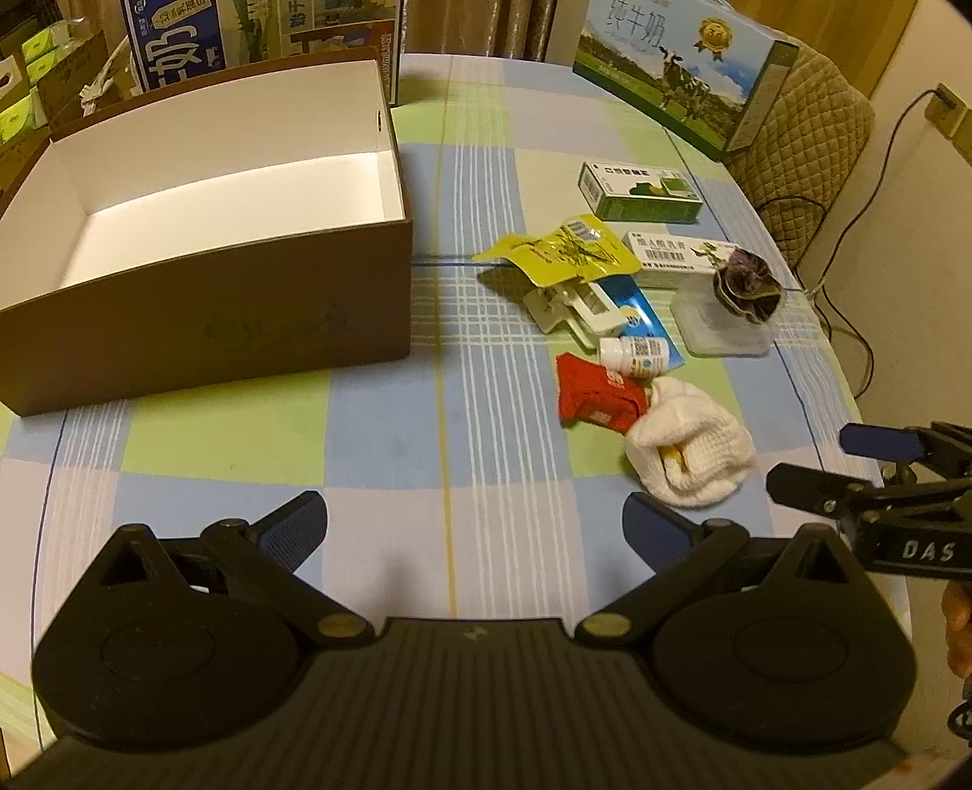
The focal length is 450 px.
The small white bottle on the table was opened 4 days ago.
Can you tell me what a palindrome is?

A palindrome is a word or phrase that reads the same forwards and backwards.

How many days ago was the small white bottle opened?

The small white bottle was opened 4 days ago.

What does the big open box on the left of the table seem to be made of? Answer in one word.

Cardboard

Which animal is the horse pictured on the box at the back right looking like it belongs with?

It's a cow, not a horse.

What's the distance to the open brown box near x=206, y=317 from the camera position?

21.1 centimetres

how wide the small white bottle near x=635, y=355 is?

2.8 centimetres

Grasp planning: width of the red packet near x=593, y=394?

3.8 centimetres

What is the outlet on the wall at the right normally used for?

It is used to supply electricity to plugged-in devices.

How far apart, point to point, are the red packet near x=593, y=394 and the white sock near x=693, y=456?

7.2 centimetres

